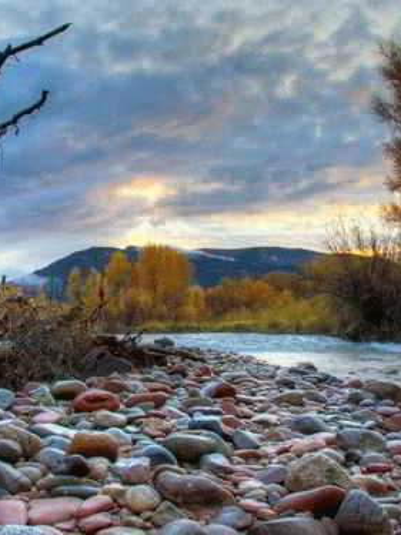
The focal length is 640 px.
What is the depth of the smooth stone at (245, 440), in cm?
342.2
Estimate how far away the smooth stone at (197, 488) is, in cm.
243.6
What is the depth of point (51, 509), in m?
2.277
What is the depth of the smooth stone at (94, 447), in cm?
293.8
